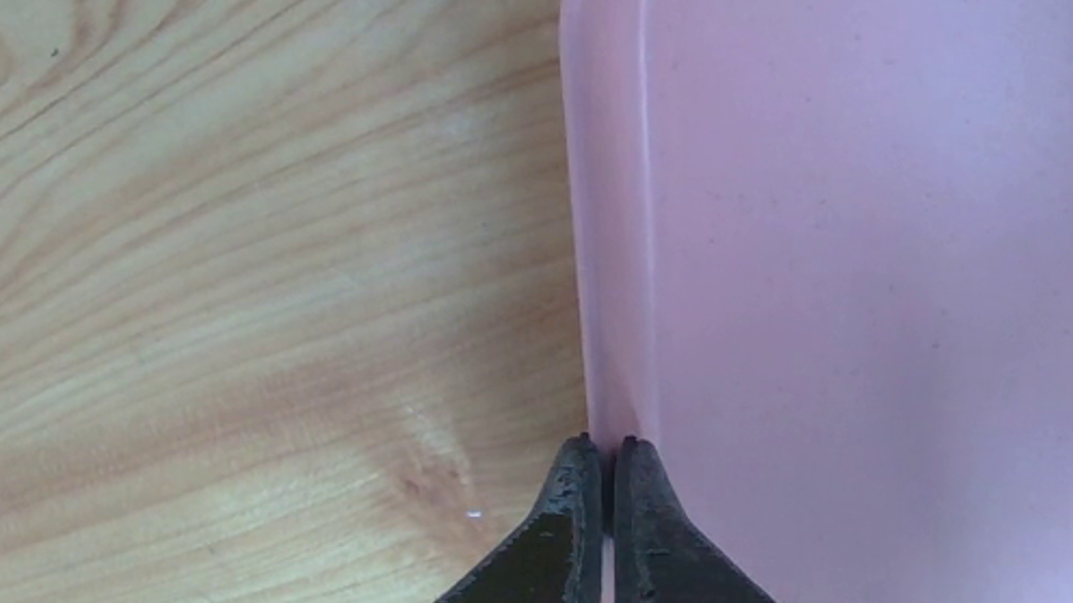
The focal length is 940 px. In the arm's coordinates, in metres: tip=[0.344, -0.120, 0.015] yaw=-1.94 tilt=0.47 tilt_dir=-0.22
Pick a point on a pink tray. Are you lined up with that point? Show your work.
Pink tray: at (1045, 94)
Spot straight below the gripper: (614, 440)
Offset right in the image ≈ 0.058 m
Offset up in the image ≈ 0.058 m
Image right, in the arm's axes = (cos(yaw), sin(yaw)) = (cos(-1.94), sin(-1.94)) = (-0.361, -0.933)
Image up, in the arm's axes = (-sin(yaw), cos(yaw)) = (0.933, -0.361)
Move = offset right × image right + offset up × image up = 0.058 × (-0.361, -0.933) + 0.058 × (0.933, -0.361) = (0.033, -0.075) m
Target = tip + move = (0.344, -0.120) + (0.033, -0.075) = (0.377, -0.195) m
Distance to move = √(0.033² + (-0.075)²) = 0.082 m
Lined up (within 0.02 m)? 0.082 ≥ 0.02, so no
